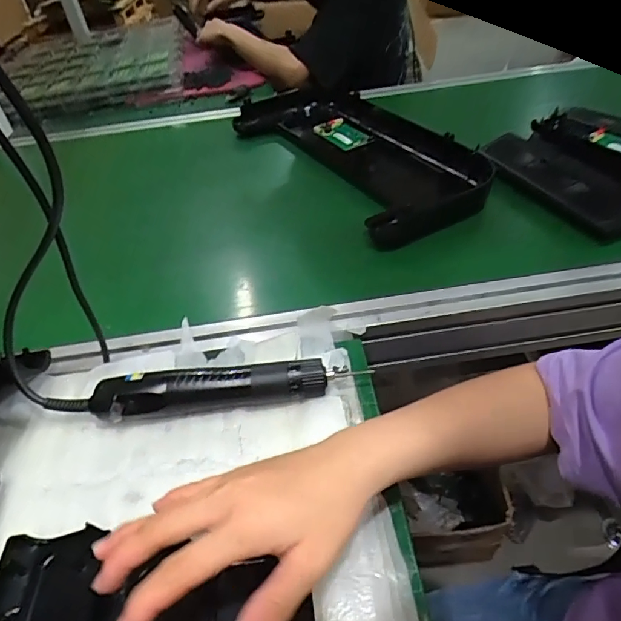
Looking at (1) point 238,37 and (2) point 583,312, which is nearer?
(2) point 583,312

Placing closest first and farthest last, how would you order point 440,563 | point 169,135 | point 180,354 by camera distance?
point 180,354
point 169,135
point 440,563

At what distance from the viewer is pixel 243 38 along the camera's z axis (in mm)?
1051

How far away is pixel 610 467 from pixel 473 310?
200 millimetres

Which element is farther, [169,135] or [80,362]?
[169,135]

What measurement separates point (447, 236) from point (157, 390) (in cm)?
39.8

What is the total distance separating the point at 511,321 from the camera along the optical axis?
0.498m

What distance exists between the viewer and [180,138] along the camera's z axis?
91.0 centimetres

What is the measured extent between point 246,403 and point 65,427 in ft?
0.530

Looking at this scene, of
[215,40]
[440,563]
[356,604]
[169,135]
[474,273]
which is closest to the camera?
[356,604]

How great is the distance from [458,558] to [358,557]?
2.763 ft

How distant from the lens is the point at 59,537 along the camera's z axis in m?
0.338

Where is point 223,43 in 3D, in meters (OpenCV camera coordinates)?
(-0.210, -0.647, 1.140)

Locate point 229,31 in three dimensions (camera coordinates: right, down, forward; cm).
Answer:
(-18.3, -63.2, 106.9)

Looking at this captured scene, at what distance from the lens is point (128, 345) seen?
503mm

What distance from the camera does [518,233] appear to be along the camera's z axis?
2.026ft

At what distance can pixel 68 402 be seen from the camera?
1.319 feet

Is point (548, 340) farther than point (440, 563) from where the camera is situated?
No

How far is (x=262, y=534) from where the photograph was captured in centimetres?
25.7

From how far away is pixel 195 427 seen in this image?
15.81 inches

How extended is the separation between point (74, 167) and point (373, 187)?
2.087ft

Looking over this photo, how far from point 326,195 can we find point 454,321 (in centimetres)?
34.0

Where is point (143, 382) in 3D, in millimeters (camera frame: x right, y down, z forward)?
(-143, 62, 405)
